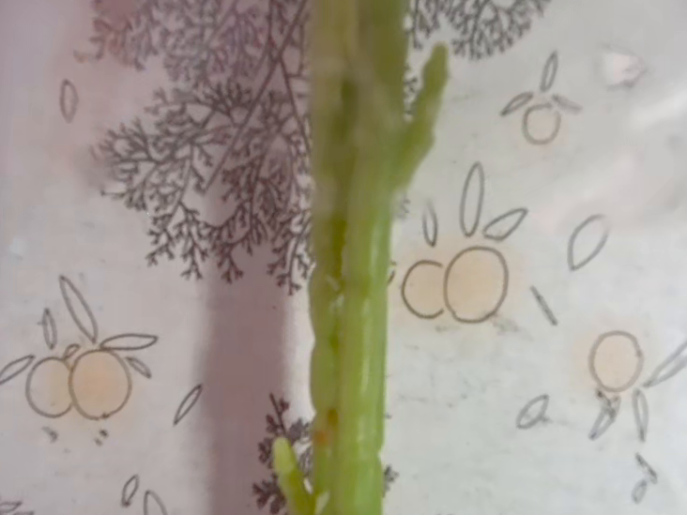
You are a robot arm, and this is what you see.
Could you tell me how far apart the spot at pixel (x=653, y=19) and the spot at pixel (x=250, y=510) really are (mm)? Digits only.
Answer: 89
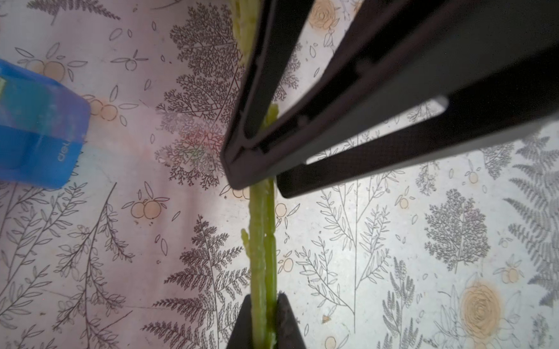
Could you tell me how far apart the blue dispenser at (x=26, y=127) and the spot at pixel (x=77, y=242) really are (mm)? Digits only.
Answer: 57
